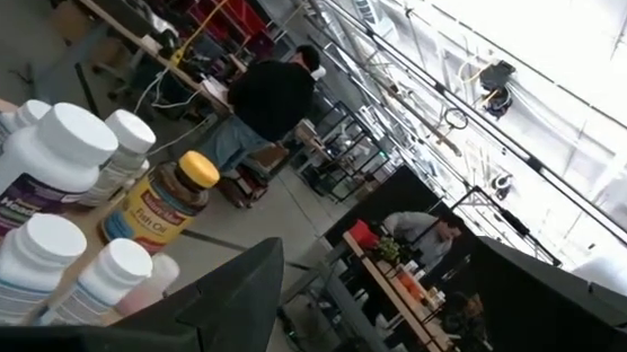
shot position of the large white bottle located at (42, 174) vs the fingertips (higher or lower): Higher.
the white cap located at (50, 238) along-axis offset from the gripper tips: 12.0 cm.
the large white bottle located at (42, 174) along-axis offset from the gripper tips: 15.4 cm.
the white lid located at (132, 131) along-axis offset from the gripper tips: 28.3 cm.
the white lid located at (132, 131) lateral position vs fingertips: 23.1 cm left.
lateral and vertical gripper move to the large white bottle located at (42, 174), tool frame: 22.9 cm left, then 2.7 cm down.
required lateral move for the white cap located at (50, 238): Left.
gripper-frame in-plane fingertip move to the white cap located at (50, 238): 20.7 cm left, then 6.2 cm down.
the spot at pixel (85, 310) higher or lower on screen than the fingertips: Lower.
